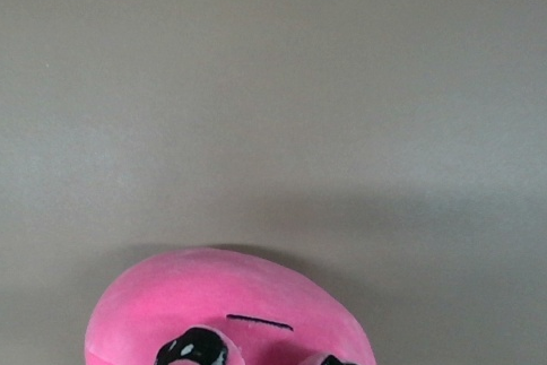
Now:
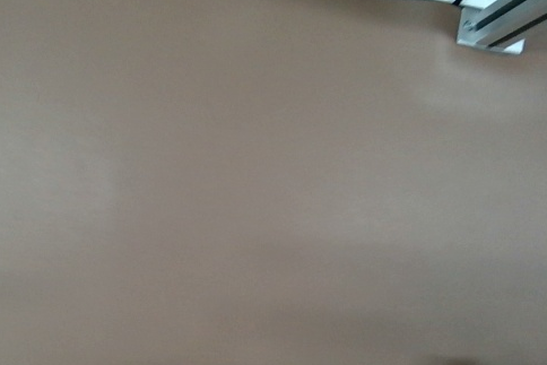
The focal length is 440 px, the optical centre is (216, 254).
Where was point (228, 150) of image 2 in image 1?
[481, 66]
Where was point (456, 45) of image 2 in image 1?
out of view
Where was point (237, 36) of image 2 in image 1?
out of view
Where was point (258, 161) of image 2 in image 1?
[528, 77]
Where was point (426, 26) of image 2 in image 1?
out of view
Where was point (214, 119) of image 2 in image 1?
[458, 17]
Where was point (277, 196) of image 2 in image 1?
out of view
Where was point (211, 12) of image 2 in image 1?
out of view
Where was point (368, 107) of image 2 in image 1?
out of view
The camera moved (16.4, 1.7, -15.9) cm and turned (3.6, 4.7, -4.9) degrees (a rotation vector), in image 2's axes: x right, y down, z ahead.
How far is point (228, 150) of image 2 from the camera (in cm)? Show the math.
Match in image 1: (481, 66)
Lens distortion: small
With the camera's turn undone = (481, 66) rotated by (-3.6, -4.7, 4.9) degrees = (442, 125)
Shift in x = 442 - 228 = 214 px
Pixels from centre = 442 - 216 = 226 px
Depth = (focal length * move right - pixels from centre * move ahead) / shift = (440 * 16.4 - 226 * (-15.9)) / 214 = (7216 - (-3593.4)) / 214 = 10809.4 / 214 = 50.5 cm
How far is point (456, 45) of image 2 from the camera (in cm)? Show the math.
Match in image 1: out of view, so can't triangulate
Depth ~ 50.9 cm
